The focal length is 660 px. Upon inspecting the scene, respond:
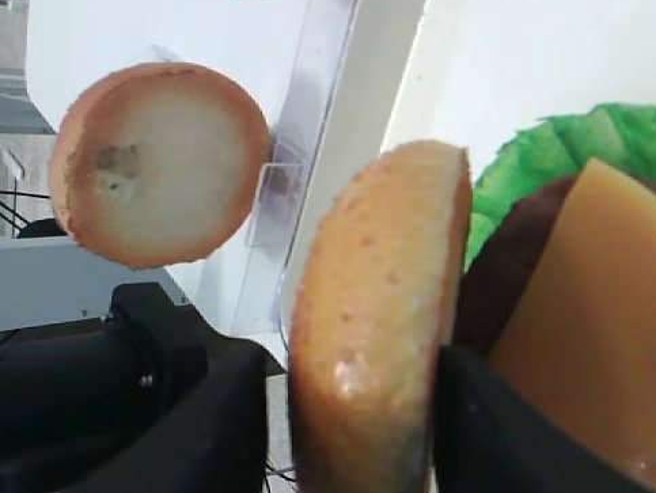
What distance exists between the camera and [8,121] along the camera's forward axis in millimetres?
1144

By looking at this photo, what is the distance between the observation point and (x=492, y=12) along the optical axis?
21.9cm

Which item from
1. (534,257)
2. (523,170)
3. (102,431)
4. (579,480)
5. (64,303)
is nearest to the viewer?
(579,480)

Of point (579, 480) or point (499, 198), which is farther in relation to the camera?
point (499, 198)

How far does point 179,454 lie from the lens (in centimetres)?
8.2

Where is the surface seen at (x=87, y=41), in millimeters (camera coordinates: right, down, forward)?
(-181, -155, 513)

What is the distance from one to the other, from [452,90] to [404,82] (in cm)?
2.5

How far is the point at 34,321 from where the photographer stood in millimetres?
934

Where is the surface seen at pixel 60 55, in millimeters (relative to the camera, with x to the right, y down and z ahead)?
(-220, -158, 562)

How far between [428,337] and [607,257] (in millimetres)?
53

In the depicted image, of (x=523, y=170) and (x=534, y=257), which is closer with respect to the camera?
(x=534, y=257)

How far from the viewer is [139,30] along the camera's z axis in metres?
0.438

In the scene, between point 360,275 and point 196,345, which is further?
point 196,345

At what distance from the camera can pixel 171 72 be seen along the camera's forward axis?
0.269 meters

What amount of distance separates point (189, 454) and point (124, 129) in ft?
0.680

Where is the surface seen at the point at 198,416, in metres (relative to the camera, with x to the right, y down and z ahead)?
(-0.018, 0.023, 0.092)

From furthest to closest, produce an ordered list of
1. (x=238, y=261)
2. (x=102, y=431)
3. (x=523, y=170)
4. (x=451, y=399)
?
(x=102, y=431) > (x=238, y=261) > (x=523, y=170) > (x=451, y=399)

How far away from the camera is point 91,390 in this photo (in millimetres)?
416

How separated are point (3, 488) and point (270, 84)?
0.284 meters

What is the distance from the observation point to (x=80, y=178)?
0.263 meters

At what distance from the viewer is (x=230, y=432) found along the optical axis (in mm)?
92

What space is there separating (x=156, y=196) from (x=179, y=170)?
0.048 feet

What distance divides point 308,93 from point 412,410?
20.5 centimetres
